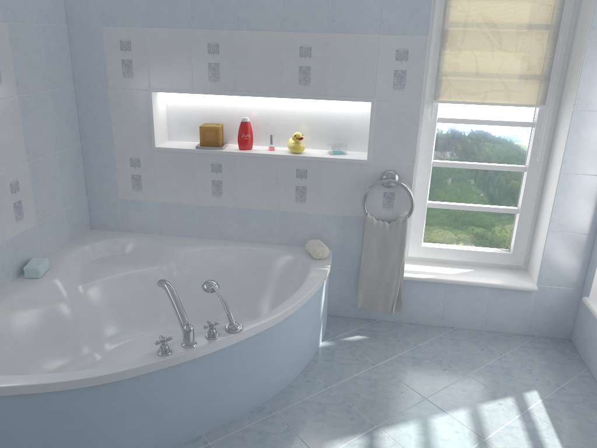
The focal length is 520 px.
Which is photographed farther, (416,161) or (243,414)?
(416,161)

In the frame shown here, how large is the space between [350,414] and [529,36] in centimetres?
213

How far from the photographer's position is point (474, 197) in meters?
3.08

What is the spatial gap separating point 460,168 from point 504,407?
4.35 ft

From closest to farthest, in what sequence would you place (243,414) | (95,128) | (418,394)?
(243,414) < (418,394) < (95,128)

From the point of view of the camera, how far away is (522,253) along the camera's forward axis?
3.13m

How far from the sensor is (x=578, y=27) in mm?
2663

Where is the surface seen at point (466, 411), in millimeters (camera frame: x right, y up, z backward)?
(796, -890, -2454)

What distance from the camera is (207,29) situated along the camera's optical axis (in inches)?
110

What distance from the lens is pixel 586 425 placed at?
239 cm

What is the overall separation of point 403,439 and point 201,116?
2.11 metres

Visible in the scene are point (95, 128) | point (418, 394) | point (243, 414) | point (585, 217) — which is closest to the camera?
point (243, 414)

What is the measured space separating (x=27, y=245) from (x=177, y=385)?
122 centimetres

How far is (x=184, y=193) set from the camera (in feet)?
10.3

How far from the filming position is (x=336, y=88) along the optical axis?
2788 mm

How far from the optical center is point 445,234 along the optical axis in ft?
10.4

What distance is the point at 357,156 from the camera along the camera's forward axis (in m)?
2.96

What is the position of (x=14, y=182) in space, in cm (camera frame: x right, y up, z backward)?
(-141, 20, -256)

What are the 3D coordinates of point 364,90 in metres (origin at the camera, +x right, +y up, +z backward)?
(0.35, 0.72, -2.77)

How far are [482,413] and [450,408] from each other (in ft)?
0.48

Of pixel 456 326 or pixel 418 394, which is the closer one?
pixel 418 394

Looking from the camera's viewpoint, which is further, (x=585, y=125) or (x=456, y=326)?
(x=456, y=326)

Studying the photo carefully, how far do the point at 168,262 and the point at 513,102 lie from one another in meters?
2.15
